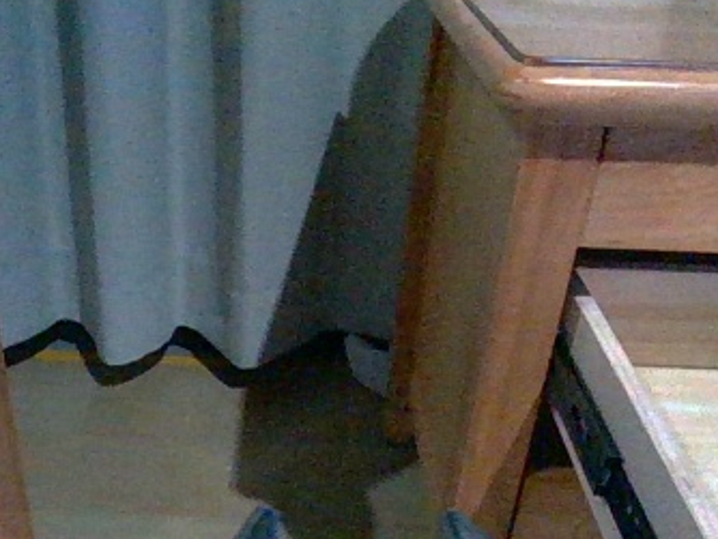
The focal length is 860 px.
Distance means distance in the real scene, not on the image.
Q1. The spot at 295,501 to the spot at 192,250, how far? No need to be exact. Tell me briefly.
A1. The distance is about 329 mm.

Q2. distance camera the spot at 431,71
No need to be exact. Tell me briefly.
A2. The camera is 744 mm from the spot at 431,71.

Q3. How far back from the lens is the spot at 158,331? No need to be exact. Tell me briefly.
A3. It's roughly 1033 mm from the lens.

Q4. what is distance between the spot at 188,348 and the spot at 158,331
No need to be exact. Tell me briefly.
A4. 94 mm or so.

